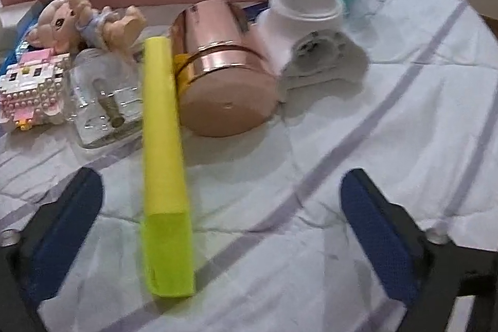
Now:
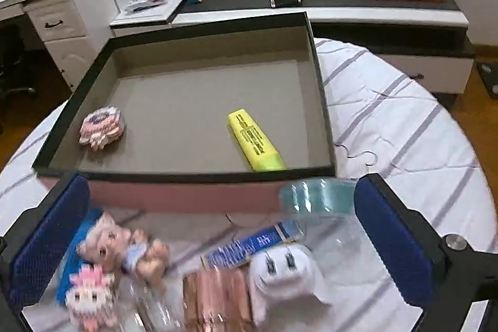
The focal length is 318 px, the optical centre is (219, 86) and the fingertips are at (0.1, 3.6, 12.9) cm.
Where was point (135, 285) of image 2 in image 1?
[96, 55]
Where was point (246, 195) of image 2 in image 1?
out of view
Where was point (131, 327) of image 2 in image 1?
[85, 111]
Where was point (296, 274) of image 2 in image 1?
out of view
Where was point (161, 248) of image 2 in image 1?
[137, 12]
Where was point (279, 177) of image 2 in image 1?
out of view
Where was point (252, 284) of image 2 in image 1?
[267, 27]
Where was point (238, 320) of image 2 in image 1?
[257, 55]
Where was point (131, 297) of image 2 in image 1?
[89, 66]
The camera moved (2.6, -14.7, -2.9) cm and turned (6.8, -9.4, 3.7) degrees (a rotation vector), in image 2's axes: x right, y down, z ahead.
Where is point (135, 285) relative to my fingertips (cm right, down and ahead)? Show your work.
In image 1: (96, 55)
Lens distortion: too large to triangulate
Depth ~ 20.6 cm
Right of the camera ~ -6.6 cm
Down from the camera ~ 15.5 cm
Offset = (right, down, depth) - fingertips = (-6.6, 15.5, 20.6) - (0.1, 3.6, 12.9) = (-6.7, 11.9, 7.7) cm
Would closing now pinch that exact spot? no
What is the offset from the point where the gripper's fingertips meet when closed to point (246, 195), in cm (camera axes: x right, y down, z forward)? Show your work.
In image 1: out of view, so can't triangulate
Depth ~ 23.7 cm
Right of the camera ~ 2.1 cm
Down from the camera ~ 8.5 cm
Offset = (right, down, depth) - fingertips = (2.1, 8.5, 23.7) - (0.1, 3.6, 12.9) = (2.0, 4.9, 10.8) cm
Would closing now pinch that exact spot? no
